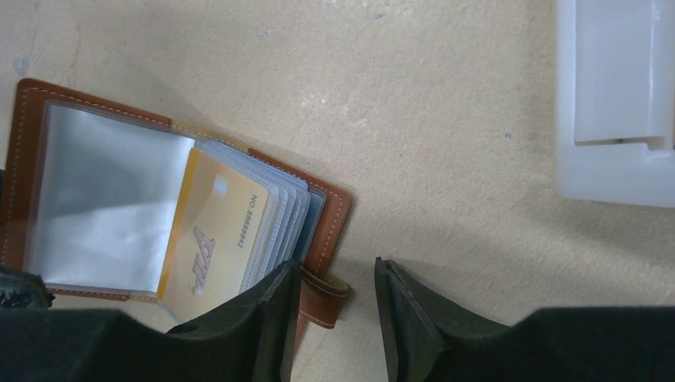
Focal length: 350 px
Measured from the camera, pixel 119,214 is 167mm away.
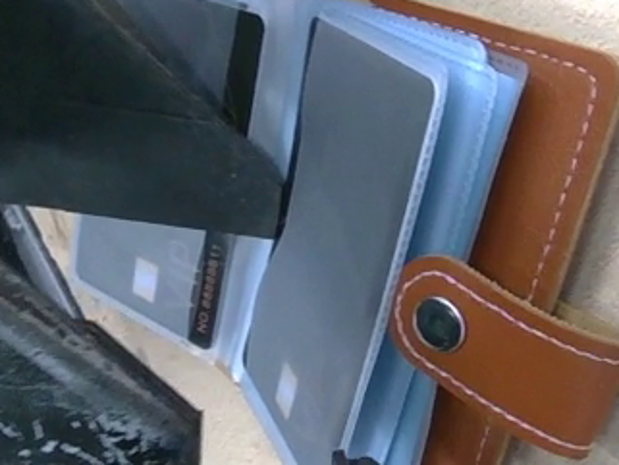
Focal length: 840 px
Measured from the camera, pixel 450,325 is 142mm away.
